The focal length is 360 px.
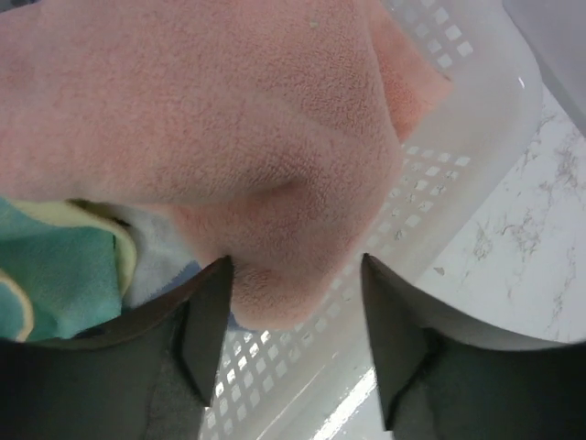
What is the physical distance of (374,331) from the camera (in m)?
0.12

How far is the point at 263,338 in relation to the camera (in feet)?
0.69

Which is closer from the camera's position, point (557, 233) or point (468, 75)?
point (468, 75)

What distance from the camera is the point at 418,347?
7.8 centimetres

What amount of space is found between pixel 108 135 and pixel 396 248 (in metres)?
0.14

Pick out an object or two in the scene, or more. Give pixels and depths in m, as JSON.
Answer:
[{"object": "basket", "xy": [439, 184], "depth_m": 0.193}, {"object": "pale blue-grey towel", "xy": [161, 261], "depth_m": 0.221}]

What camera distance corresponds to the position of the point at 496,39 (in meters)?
0.17

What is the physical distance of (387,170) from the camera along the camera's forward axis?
0.15 m

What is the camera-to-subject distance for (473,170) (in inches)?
7.09

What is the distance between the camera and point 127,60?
117 mm

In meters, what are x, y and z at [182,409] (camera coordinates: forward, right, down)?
(0.087, -0.028, 0.046)

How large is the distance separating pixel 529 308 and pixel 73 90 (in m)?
0.38

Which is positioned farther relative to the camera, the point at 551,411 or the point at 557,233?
the point at 557,233

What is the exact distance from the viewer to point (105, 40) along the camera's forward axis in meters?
0.12

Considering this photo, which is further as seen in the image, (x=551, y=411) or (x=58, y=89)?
(x=58, y=89)

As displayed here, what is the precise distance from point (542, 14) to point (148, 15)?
0.29m

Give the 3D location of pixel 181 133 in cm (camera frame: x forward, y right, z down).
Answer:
(12.3, -4.0, -3.0)

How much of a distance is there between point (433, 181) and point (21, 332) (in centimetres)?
21.2
